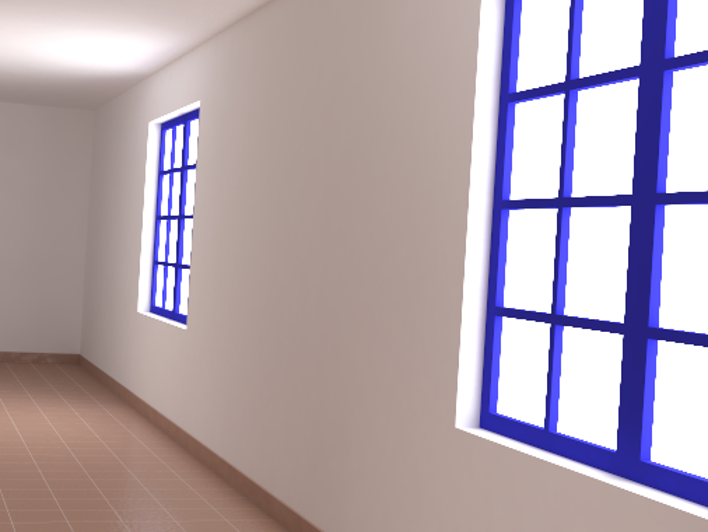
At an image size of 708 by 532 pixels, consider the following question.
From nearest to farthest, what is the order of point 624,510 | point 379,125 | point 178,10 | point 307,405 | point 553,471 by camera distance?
point 624,510, point 553,471, point 379,125, point 307,405, point 178,10

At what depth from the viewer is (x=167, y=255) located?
8.94m

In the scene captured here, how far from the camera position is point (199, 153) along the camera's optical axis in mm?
7639

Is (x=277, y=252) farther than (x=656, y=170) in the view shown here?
Yes

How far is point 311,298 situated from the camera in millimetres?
5413

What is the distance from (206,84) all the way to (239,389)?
2.11 m

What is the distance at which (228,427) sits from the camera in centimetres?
661

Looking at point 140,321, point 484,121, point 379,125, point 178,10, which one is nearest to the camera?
point 484,121

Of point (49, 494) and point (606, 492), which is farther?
point (49, 494)

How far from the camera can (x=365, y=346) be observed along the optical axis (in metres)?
4.76

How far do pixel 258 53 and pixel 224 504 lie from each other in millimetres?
2316

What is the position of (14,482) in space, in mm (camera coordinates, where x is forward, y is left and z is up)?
(6160, 1697, -1080)

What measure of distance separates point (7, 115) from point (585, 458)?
31.3 feet

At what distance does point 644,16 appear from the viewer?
3.24 metres

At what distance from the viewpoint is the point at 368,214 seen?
4.80 metres

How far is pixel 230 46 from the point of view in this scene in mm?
7046

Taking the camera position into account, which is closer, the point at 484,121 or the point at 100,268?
the point at 484,121

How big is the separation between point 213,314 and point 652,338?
424 centimetres

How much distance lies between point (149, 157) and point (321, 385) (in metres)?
4.52

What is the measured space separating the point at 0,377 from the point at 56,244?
185 centimetres

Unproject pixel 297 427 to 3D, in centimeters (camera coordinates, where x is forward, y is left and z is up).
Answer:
(550, 25, -72)

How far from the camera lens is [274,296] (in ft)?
19.5

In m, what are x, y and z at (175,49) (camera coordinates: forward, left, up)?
(8.01, 1.16, 1.41)
